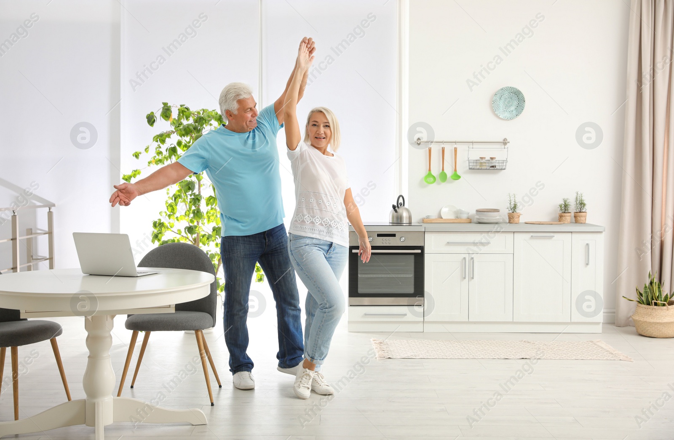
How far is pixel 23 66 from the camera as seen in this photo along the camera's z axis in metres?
4.60

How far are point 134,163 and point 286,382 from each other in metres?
2.86

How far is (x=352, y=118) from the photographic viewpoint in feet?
14.7

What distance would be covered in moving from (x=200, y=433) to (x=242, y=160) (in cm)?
125

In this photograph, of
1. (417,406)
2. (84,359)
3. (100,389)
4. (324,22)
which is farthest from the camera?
(324,22)

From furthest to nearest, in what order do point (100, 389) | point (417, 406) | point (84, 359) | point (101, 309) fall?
1. point (84, 359)
2. point (417, 406)
3. point (100, 389)
4. point (101, 309)

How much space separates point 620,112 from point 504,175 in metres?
1.04

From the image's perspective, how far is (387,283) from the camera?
3.85 meters

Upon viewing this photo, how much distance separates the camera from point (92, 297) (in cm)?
168

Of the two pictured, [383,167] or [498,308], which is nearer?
[498,308]

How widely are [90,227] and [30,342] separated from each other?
272cm

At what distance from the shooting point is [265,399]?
96.7 inches

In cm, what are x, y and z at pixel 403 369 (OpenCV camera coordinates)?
(38, 85, 292)

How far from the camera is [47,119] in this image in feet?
15.1

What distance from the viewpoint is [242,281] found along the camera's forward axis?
2.60 meters

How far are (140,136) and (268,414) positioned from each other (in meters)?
3.20

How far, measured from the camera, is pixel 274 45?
4.50 metres

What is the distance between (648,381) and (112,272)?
8.91 feet

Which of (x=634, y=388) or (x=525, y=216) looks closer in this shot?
(x=634, y=388)

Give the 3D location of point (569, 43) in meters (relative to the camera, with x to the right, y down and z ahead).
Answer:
(1.88, -1.43, 4.17)

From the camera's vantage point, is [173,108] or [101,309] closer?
[101,309]

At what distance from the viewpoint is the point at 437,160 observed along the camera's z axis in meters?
4.28

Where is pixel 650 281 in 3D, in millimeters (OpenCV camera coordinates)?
(2310, 452, 3797)
